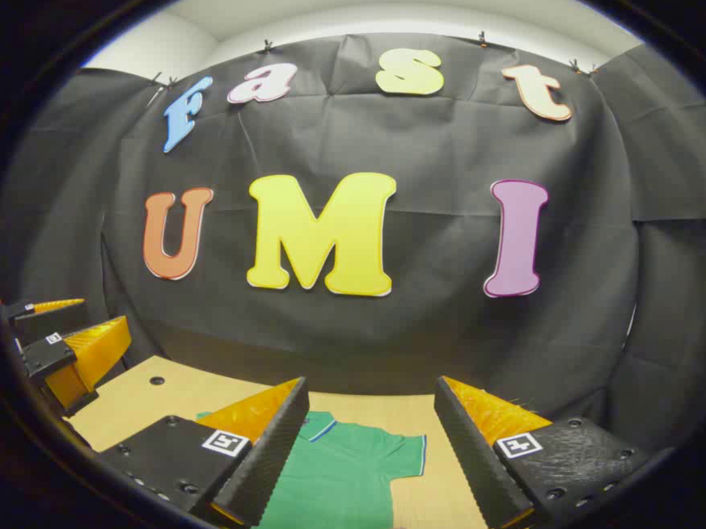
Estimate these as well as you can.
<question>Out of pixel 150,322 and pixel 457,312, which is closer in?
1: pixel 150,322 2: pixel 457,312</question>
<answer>2</answer>
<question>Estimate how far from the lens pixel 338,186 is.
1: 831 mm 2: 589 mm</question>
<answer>2</answer>
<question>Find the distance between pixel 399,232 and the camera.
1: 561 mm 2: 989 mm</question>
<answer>1</answer>
